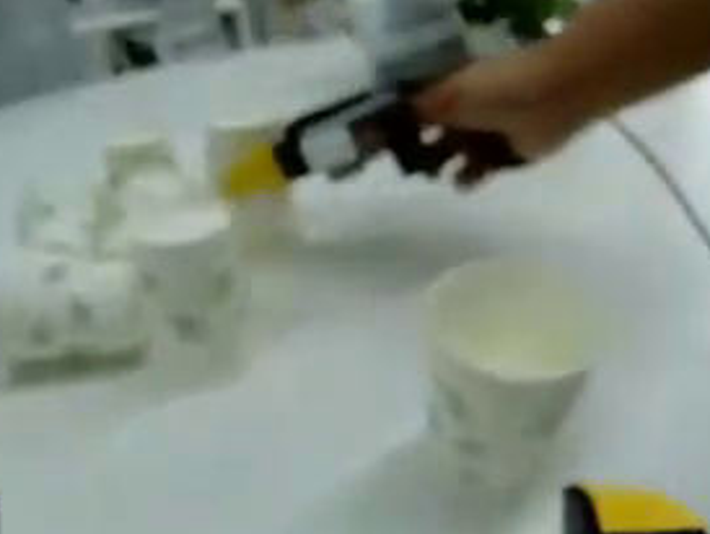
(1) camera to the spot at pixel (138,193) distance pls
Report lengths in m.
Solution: 0.34m.
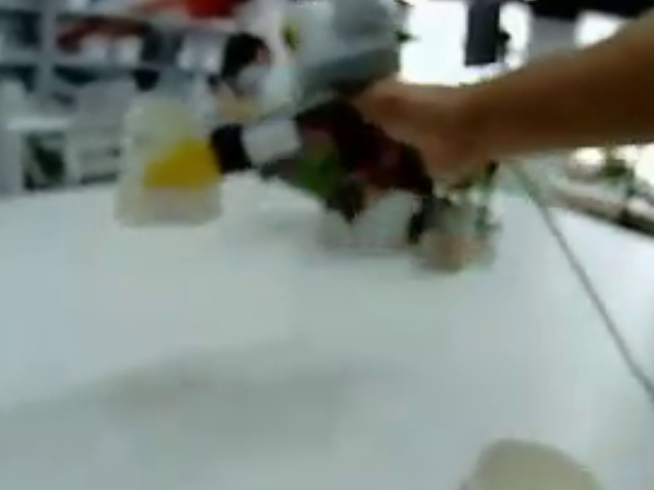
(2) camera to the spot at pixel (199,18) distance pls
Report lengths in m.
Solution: 5.60m.
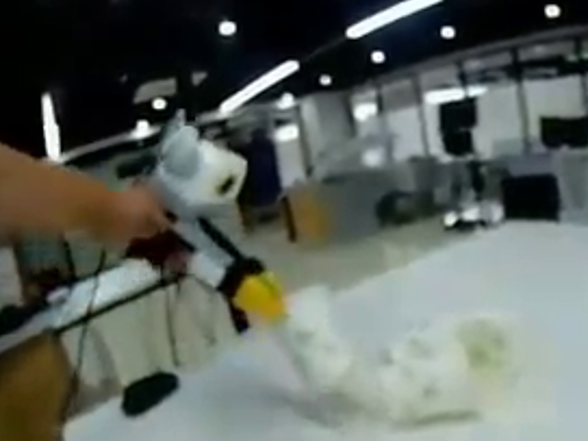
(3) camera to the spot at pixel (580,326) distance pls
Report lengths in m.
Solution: 0.48m.
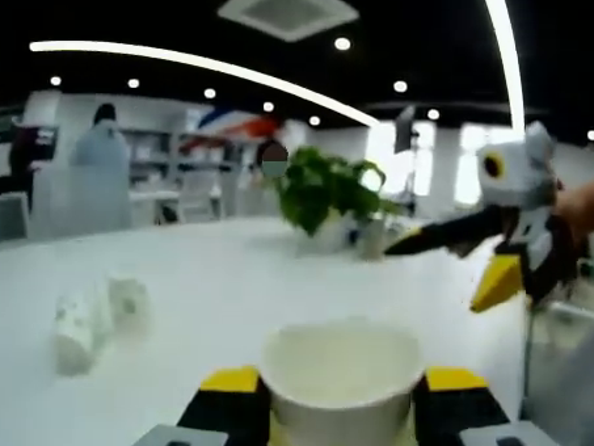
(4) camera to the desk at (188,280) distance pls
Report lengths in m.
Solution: 0.52m.
